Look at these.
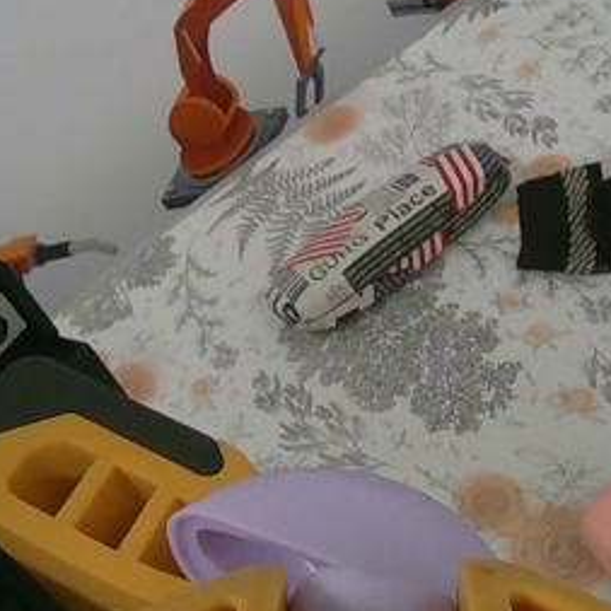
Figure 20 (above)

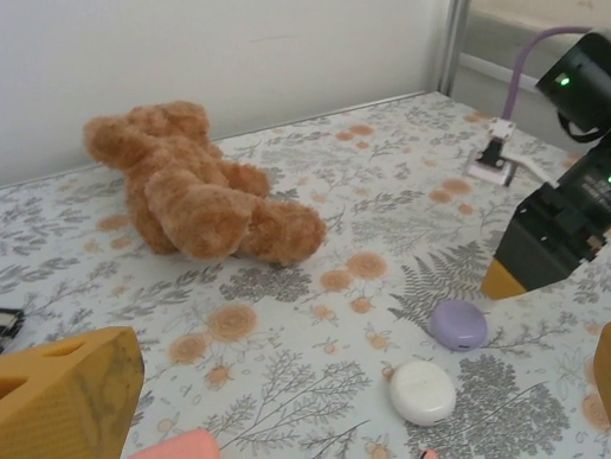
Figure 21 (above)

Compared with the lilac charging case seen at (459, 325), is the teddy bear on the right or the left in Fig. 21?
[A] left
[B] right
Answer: A
